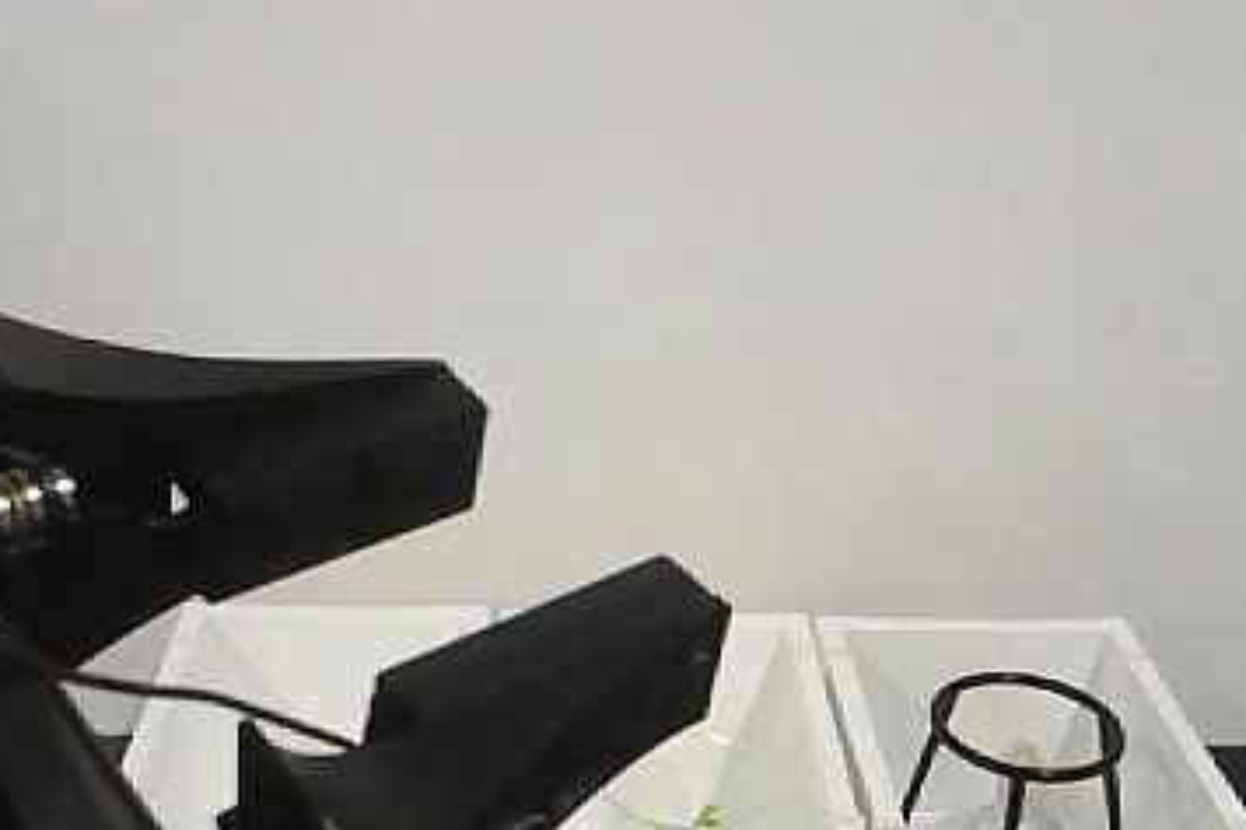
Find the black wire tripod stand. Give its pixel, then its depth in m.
(939, 737), 0.862 m
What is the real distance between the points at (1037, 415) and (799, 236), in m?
0.157
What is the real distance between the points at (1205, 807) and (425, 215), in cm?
44.9
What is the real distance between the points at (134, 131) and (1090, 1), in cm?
45.4
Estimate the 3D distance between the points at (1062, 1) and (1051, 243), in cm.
11.4
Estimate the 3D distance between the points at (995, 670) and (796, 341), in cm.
19.0
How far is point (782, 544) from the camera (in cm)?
90.9
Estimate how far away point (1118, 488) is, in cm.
89.6
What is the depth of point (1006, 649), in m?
0.848
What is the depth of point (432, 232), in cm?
84.7
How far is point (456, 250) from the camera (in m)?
0.851
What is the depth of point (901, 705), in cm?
85.9
